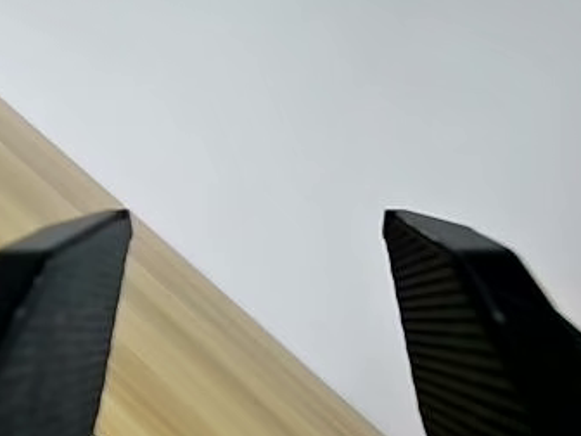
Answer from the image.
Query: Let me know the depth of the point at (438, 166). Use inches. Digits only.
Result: 24.9
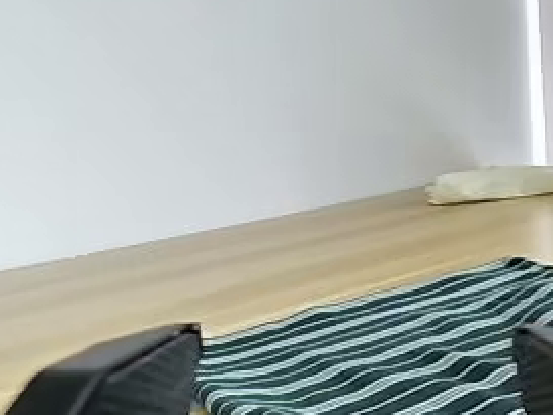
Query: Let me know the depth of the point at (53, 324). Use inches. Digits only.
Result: 19.0
